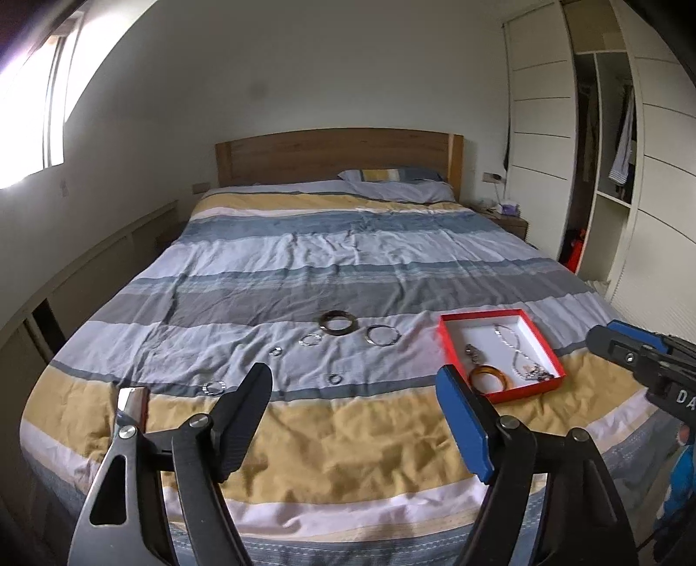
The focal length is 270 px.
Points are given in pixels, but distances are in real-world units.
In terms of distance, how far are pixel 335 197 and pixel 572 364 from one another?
1.421 m

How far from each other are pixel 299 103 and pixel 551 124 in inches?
71.01

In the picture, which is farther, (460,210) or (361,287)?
(460,210)

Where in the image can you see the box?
(453, 344)

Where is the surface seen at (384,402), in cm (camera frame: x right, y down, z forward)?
(4.7, 16.2, 38.6)

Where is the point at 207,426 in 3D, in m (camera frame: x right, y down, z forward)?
(-0.046, 0.041, 0.068)

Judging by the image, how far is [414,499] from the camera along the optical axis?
24.9 centimetres

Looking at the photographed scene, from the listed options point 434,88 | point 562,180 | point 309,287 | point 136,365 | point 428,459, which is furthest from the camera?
point 434,88

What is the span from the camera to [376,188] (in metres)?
1.617

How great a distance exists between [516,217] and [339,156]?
4.787 ft

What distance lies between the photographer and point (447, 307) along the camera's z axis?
0.602 meters

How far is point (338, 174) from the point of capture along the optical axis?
1779mm

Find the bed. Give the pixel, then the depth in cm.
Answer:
(348, 270), 77.1 cm

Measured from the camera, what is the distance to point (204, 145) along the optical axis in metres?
1.584

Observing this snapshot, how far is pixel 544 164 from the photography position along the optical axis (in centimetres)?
138.6

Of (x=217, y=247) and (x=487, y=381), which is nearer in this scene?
(x=487, y=381)

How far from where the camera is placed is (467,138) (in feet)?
5.670

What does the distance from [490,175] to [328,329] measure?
2.101 meters

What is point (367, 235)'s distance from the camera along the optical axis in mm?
1043
